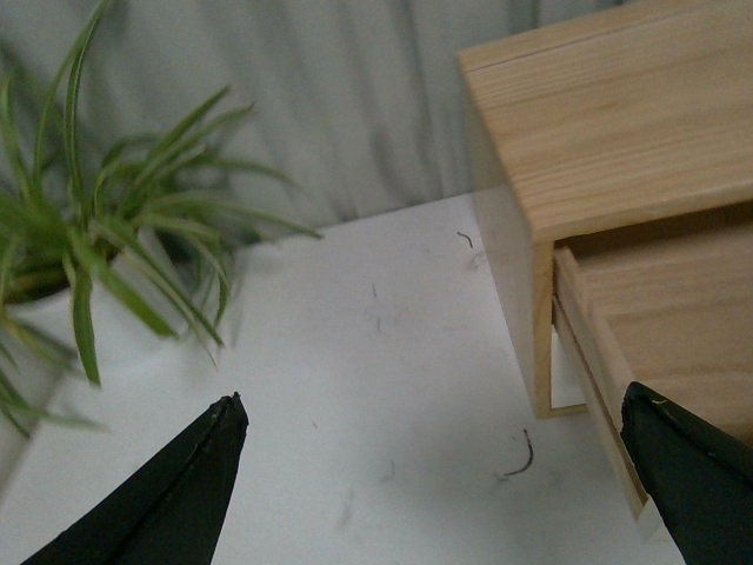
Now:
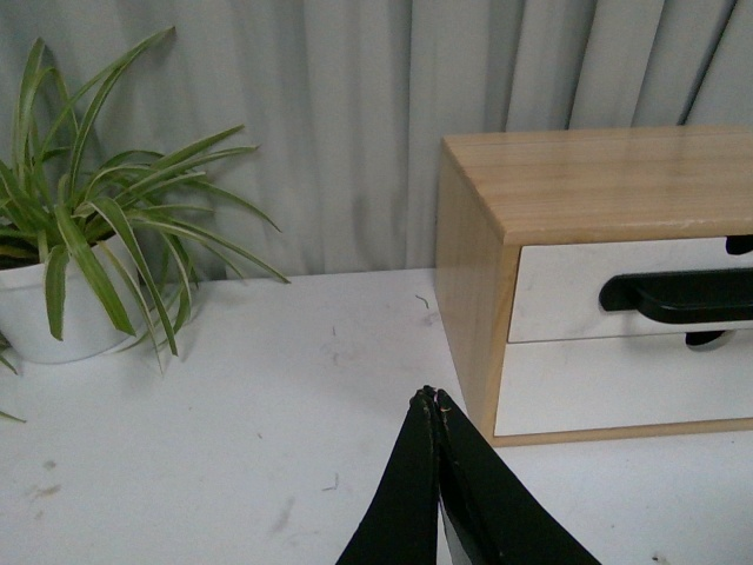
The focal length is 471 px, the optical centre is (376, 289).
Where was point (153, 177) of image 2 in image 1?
[155, 163]
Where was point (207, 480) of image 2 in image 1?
[271, 476]
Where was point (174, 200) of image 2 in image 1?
[186, 179]
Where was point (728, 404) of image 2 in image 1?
out of view
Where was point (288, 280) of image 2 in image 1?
[321, 235]
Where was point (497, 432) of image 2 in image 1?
[553, 405]
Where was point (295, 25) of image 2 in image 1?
out of view
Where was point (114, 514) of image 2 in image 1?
hidden
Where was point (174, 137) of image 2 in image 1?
[164, 112]
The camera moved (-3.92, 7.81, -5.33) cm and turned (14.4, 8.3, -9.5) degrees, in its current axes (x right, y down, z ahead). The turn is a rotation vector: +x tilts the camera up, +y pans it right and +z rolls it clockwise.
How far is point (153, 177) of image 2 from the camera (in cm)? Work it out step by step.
Same point in image 1: (155, 163)
Lens distortion: small
Corrected for the turn = (155, 163) rotated by (-14.4, -8.3, 9.5) degrees = (94, 238)
Shift in y = 238 - 177 = 61 px
Pixels from centre = 238 - 289 = -51 px
Depth = (focal length * move down - pixels from centre * move ahead) / shift = (471 * 7.81 - (-51) * (-5.33)) / 61 = (3678.51 - 271.83) / 61 = 3406.68 / 61 = 55.8 cm
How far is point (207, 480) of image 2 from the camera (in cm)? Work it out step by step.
Same point in image 1: (271, 476)
Lens distortion: small
Corrected for the turn = (271, 476) rotated by (-14.4, -8.3, 9.5) degrees = (127, 615)
Shift in y = 615 - 480 = 135 px
Pixels from centre = 615 - 289 = 326 px
Depth = (focal length * move down - pixels from centre * move ahead) / shift = (471 * 7.81 - 326 * (-5.33)) / 135 = (3678.51 - (-1737.58)) / 135 = 5416.09 / 135 = 40.1 cm
